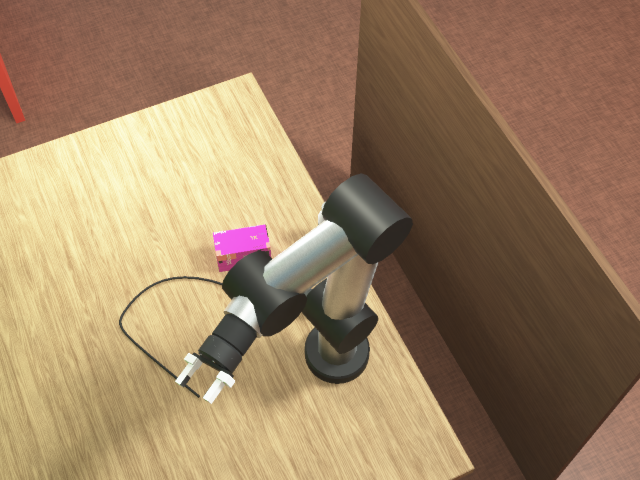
**Question:** distance camera the spot at pixel (248, 229)
I need it in m.
**Answer:** approx. 1.99 m

**Question:** Can you tell how far the spot at pixel (327, 181) is from the camera in m?
**Answer:** approx. 3.01 m

**Question:** Depth of the box located at (239, 244) from the viewer in m?
**Answer:** approx. 1.97 m

**Question:** Could you check if the spot at pixel (225, 266) is closer to the camera than 1 m? Return a boolean.
**Answer:** false

**Question:** How far away does the spot at pixel (557, 429) sit from the point where this was shot in m?
**Answer:** approx. 2.15 m

**Question:** Which one's further back, the spot at pixel (222, 253) or the spot at pixel (459, 270)?
**Answer:** the spot at pixel (459, 270)

**Question:** What is the true 3D distance from the box located at (239, 244) to the spot at pixel (222, 253) in m?
**Answer:** approx. 0.04 m

**Question:** Give me the range from the camera to the spot at pixel (167, 294). I need it in m.
**Answer:** approx. 1.99 m

